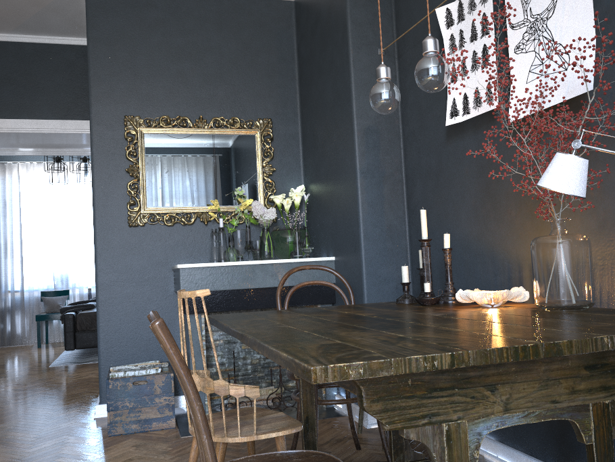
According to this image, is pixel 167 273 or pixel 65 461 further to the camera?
pixel 167 273

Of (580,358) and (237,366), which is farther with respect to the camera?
(237,366)

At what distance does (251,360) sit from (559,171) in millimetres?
3180

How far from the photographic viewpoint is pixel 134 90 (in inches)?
166

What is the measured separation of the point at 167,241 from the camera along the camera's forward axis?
420 cm

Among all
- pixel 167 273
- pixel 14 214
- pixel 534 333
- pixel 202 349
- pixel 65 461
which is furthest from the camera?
pixel 14 214

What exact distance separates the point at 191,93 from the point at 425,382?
11.4 ft

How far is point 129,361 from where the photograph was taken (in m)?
4.07

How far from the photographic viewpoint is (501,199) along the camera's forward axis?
260 cm

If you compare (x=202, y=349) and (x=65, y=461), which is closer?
(x=202, y=349)

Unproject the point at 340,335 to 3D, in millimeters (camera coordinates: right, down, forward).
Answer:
(85, 265, 1510)

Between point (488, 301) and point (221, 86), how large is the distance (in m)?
2.95

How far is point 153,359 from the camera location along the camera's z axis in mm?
4108

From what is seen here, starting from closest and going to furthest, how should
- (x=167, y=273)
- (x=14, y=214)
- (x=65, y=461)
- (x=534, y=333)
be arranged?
(x=534, y=333) < (x=65, y=461) < (x=167, y=273) < (x=14, y=214)

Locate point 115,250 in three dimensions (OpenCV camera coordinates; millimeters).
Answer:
(-1309, 134, 4095)

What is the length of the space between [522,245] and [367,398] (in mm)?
1468

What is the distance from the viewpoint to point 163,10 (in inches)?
170

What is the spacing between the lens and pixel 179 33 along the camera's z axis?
433cm

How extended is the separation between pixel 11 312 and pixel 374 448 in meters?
7.74

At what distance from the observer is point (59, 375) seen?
19.4ft

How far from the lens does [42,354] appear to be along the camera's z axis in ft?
25.5

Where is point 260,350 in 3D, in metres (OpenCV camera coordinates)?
(-0.12, 0.29, 1.47)

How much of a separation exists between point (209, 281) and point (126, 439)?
1.01m
